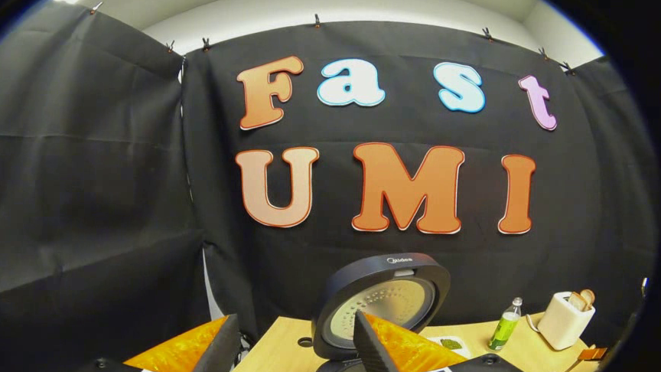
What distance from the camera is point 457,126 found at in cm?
74.1

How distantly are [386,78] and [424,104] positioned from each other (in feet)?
0.554

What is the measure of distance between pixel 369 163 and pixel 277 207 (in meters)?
0.375

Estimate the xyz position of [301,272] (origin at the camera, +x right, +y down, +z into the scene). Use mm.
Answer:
(-106, 373, 867)

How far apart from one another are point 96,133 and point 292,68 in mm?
746

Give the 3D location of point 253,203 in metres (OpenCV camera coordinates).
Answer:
(-0.292, 0.072, 0.895)

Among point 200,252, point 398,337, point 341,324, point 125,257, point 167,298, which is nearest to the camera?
point 398,337

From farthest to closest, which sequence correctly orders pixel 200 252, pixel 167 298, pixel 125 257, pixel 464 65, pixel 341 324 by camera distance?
pixel 200 252 > pixel 464 65 > pixel 167 298 > pixel 125 257 > pixel 341 324

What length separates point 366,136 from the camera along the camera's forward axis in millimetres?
797

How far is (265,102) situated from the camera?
866 millimetres

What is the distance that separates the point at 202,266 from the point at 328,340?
2.680ft

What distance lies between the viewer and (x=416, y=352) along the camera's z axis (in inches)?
3.36

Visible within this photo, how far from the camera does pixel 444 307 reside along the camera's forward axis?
2.371 ft

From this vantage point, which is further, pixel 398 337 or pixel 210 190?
pixel 210 190

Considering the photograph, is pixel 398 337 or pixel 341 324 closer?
pixel 398 337

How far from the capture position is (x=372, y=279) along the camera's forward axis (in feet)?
0.964

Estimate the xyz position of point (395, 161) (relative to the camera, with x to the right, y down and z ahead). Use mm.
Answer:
(209, -91, 770)

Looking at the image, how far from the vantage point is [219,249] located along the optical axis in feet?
3.133

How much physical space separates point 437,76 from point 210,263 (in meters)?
1.266

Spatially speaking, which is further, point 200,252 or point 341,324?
point 200,252

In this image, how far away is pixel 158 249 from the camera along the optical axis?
666mm

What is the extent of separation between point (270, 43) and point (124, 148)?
75.5 centimetres

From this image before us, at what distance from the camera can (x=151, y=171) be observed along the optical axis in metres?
0.709
